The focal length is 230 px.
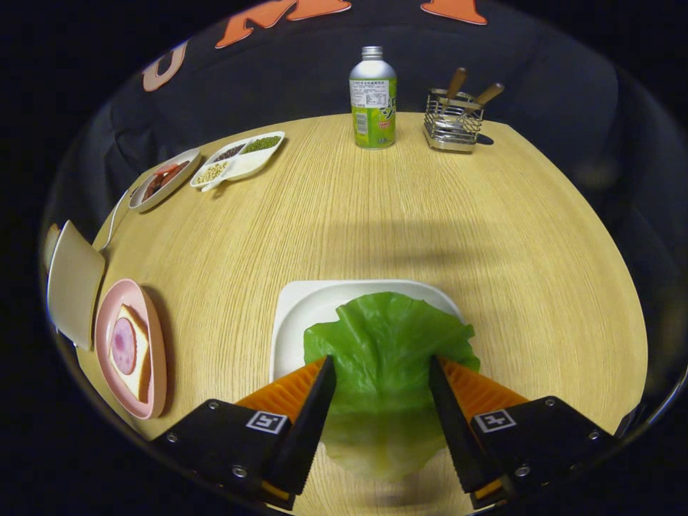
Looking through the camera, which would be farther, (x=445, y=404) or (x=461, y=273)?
(x=461, y=273)

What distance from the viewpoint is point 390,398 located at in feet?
0.392

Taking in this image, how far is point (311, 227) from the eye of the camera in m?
0.249

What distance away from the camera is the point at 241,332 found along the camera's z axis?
0.190 meters

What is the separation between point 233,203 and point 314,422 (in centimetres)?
30.6

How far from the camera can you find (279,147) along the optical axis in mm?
376

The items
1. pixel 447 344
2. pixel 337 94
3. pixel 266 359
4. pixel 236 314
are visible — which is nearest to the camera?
pixel 447 344

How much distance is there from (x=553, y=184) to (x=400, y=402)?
407mm

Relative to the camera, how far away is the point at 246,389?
0.518 ft

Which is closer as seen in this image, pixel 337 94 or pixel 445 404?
pixel 445 404

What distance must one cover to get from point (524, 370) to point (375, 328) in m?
0.137

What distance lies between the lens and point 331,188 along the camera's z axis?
0.916 ft

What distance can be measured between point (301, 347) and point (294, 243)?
12.0 cm

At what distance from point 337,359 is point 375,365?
0.026 meters

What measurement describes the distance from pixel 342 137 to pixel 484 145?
252mm

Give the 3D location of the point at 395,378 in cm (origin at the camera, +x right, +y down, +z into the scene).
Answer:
(2.9, 8.6, 12.6)

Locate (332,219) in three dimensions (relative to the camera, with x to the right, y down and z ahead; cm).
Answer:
(-1.3, -4.7, 25.0)

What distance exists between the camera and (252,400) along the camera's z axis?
0.295 ft

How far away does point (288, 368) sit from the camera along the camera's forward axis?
0.520 feet

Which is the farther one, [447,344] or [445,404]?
[447,344]

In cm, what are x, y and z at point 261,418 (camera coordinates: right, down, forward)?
(-3.7, 7.1, 6.8)

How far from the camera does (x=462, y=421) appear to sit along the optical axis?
63mm

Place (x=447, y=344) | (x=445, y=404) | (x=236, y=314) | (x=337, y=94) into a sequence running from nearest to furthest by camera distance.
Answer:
(x=445, y=404), (x=447, y=344), (x=236, y=314), (x=337, y=94)
